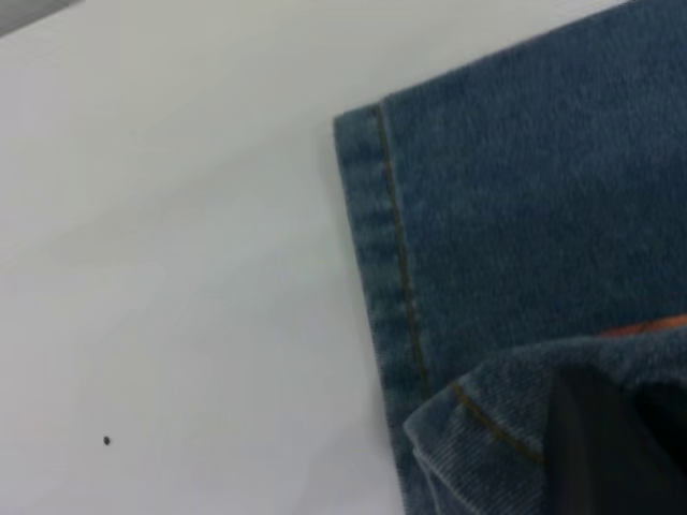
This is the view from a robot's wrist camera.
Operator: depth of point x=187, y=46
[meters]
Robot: ~0.259 meters.
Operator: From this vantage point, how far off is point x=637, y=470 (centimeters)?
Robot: ~9.1 centimeters.
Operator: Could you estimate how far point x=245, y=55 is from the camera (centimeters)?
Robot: ~24.7 centimeters.
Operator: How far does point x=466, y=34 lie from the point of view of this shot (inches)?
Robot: ~8.6 inches.
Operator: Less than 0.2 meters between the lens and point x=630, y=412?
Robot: Yes.
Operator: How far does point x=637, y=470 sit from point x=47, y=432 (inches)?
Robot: ~7.6 inches.
